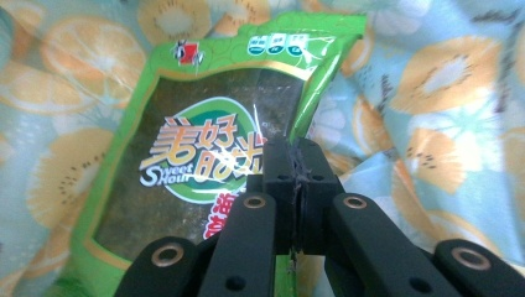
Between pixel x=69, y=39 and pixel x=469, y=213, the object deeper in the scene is pixel x=69, y=39.
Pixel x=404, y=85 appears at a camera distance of 0.14 m.
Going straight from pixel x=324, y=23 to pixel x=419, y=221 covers 0.09 m.
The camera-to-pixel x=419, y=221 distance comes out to 0.11 m.
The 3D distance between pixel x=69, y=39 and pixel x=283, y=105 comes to 0.10 m.
